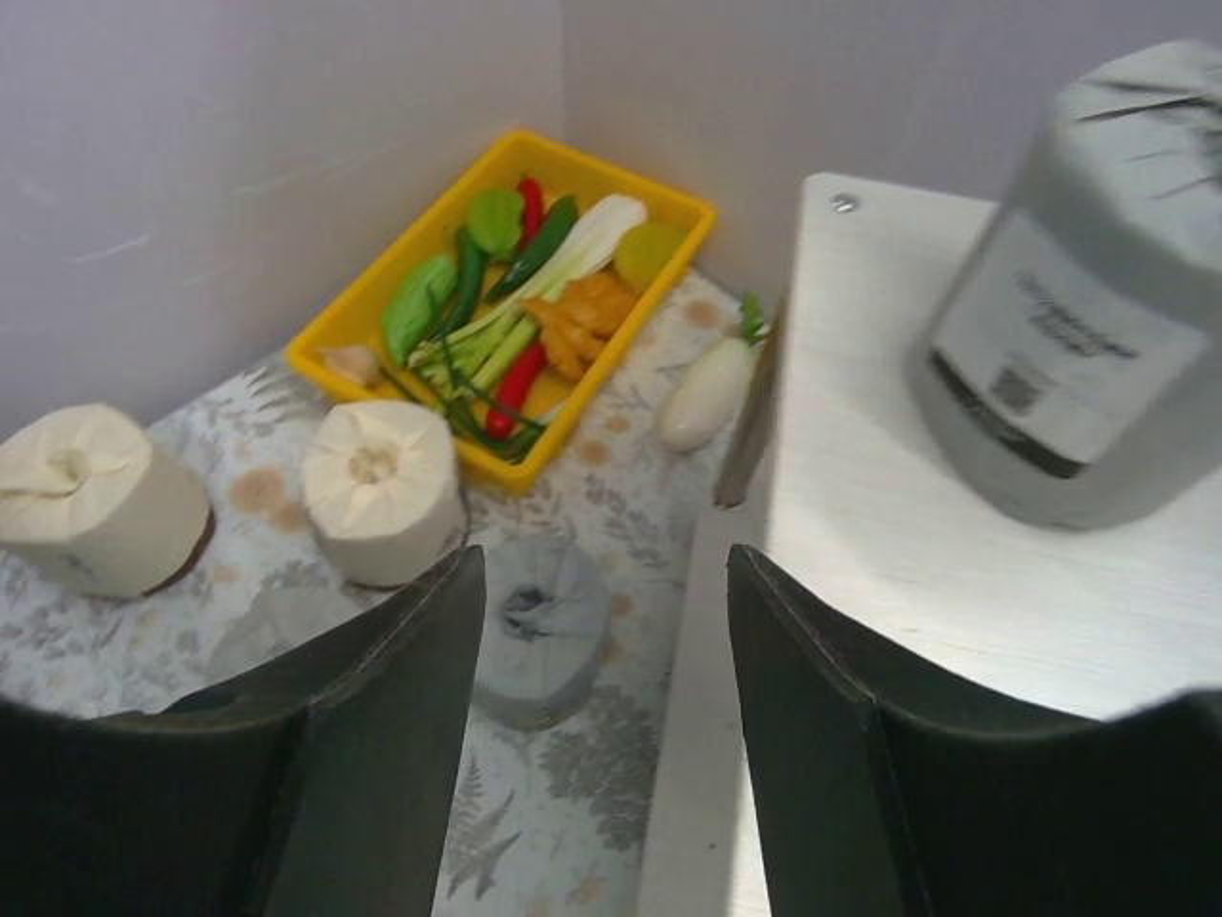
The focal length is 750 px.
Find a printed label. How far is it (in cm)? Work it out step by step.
Position in the image: (1054, 362)
Edge pixels: (961, 293), (1140, 414)
Span in pixels = √((1140 - 961)² + (414 - 293)²) = 216 px
Actual span ≈ 6.2 cm
Depth = focal length · actual span / span in pixels = 750 · 6.2 / 216 = 21.5 cm
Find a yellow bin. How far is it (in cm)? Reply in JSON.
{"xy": [520, 153], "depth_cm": 80.9}
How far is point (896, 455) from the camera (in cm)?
27.3
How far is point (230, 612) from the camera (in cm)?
58.3
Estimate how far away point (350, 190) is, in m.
0.701
